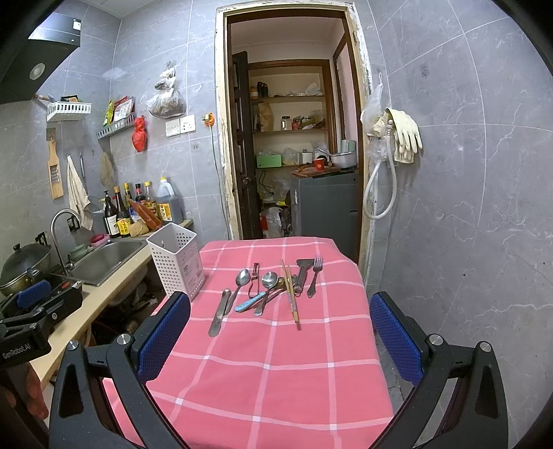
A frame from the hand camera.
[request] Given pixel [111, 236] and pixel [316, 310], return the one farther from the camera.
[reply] Pixel [111, 236], I'd say.
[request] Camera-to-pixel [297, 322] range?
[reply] About 37.6 cm from the camera.
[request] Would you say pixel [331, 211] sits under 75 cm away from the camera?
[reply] no
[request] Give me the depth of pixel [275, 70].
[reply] 181.1 cm, roughly.
